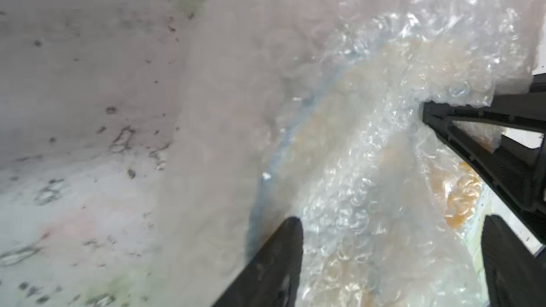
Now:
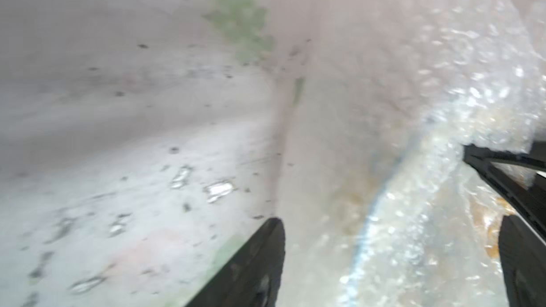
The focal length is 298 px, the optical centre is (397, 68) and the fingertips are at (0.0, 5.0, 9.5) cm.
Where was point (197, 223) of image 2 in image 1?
[146, 191]
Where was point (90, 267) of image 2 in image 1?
[20, 237]
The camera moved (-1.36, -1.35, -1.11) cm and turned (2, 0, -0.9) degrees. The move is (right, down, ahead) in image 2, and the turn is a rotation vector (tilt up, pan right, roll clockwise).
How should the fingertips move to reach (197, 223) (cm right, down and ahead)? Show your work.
In image 1: (146, 191)
Lens distortion: small
With the camera's turn undone = (146, 191) rotated by (-2, 0, 0.9) degrees = (140, 199)
Shift in x = 140 - 197 = -57 px
Pixels from centre = 140 - 397 = -257 px
Depth = (focal length * move right - pixels from centre * move ahead) / shift = (298 * (-1.36) - (-257) * (-1.11)) / (-57) = (-405.28 - 285.27) / (-57) = -690.55 / (-57) = 12.1 cm
Right of the camera ~ -8.1 cm
Down from the camera ~ 5.9 cm
From the fingertips = (right, down, depth) - fingertips = (-8.1, 5.9, 12.1) - (0.0, 5.0, 9.5) = (-8.1, 0.9, 2.6) cm
Would closing now pinch that exact spot? no
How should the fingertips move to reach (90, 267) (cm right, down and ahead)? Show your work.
In image 1: (20, 237)
Lens distortion: small
With the camera's turn undone = (20, 237) rotated by (-2, 0, 0.9) degrees = (10, 245)
Shift in x = 10 - 90 = -80 px
Pixels from centre = 10 - 397 = -387 px
Depth = (focal length * move right - pixels from centre * move ahead) / shift = (298 * (-1.36) - (-387) * (-1.11)) / (-80) = (-405.28 - 429.57) / (-80) = -834.85 / (-80) = 10.4 cm
Right of the camera ~ -10.7 cm
Down from the camera ~ 6.6 cm
From the fingertips = (right, down, depth) - fingertips = (-10.7, 6.6, 10.4) - (0.0, 5.0, 9.5) = (-10.7, 1.6, 0.9) cm
Would closing now pinch that exact spot? no
